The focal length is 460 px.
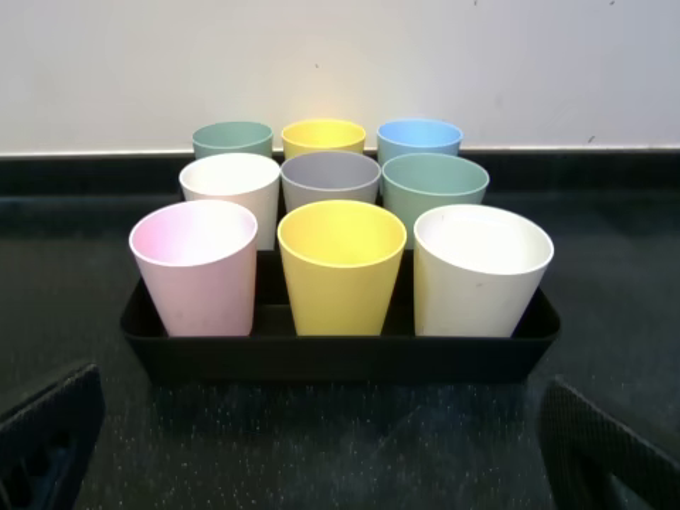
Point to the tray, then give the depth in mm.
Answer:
[335,359], 270 mm

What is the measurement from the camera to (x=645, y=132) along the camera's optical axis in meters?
0.492

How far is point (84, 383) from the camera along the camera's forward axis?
0.087 m

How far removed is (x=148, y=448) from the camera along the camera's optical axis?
9.43 inches

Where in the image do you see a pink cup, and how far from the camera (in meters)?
(196, 265), 0.231 meters

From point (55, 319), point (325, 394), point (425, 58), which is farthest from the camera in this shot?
point (425, 58)

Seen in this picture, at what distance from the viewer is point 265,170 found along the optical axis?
13.95 inches

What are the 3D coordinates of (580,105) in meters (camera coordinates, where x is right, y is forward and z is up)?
(0.234, 0.473, 0.147)

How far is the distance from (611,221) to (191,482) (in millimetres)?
435

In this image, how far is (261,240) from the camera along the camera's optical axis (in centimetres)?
34.9

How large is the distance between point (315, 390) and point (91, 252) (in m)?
0.256

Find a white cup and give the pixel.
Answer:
(482, 267)

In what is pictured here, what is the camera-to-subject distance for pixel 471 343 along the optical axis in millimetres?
261

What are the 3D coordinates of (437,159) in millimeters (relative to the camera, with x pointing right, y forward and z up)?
(74, 362, 73)

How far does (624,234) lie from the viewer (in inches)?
17.56

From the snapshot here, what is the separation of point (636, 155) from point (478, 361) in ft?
1.143

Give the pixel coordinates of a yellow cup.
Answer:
(340, 265)

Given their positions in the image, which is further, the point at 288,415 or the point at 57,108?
the point at 57,108

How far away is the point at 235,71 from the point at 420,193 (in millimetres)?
243

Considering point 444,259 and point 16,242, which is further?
point 16,242

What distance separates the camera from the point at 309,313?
26.4 centimetres
